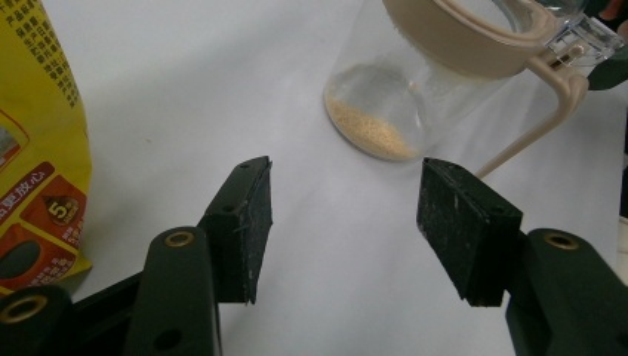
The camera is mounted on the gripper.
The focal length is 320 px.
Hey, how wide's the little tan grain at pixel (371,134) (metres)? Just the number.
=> 0.019
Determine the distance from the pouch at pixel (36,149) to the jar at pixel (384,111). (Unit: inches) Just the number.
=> 5.7
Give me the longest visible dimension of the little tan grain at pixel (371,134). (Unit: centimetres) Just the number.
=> 5.7
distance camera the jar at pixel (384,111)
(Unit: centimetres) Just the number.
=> 17.2
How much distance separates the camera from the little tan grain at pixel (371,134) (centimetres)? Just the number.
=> 18.3
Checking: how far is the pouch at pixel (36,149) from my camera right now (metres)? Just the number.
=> 0.090
